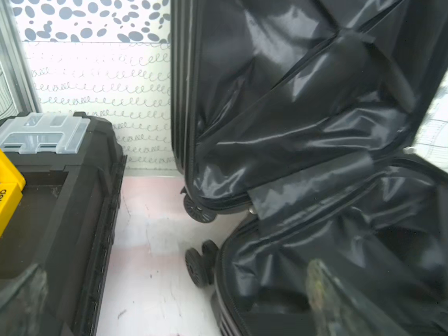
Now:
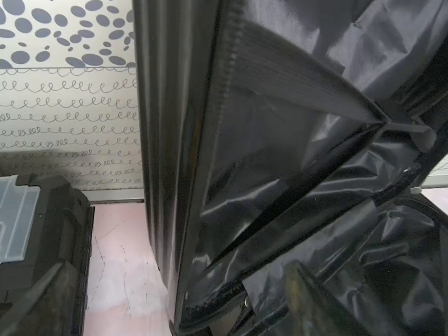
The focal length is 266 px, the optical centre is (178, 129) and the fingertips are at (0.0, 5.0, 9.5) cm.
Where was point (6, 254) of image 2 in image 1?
[65, 148]
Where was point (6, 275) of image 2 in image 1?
[64, 158]
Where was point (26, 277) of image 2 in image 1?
[79, 160]
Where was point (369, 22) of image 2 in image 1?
out of view
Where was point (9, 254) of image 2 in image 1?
[67, 148]
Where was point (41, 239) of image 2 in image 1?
[89, 144]
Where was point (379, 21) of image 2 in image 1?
out of view
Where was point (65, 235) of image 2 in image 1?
[106, 150]
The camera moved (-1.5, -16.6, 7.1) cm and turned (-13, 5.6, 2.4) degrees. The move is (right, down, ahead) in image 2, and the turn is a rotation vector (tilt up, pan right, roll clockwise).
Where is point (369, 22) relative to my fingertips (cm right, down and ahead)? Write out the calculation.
Same point in image 1: out of view, so can't triangulate
Depth by eye ≈ 23.3 cm
Right of the camera ≈ 16.8 cm
Down from the camera ≈ -8.8 cm
Offset = (right, down, depth) − fingertips = (16.8, -8.8, 23.3) − (0.0, 5.0, 9.5) = (16.8, -13.8, 13.8) cm
Is that point where the fingertips would close? no
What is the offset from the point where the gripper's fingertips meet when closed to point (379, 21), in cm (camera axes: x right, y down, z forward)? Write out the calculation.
Same point in image 1: out of view, so can't triangulate
Depth by eye ≈ 23.4 cm
Right of the camera ≈ 17.8 cm
Down from the camera ≈ -8.9 cm
Offset = (right, down, depth) − fingertips = (17.8, -8.9, 23.4) − (0.0, 5.0, 9.5) = (17.8, -13.9, 13.9) cm
Is that point where the fingertips would close? no
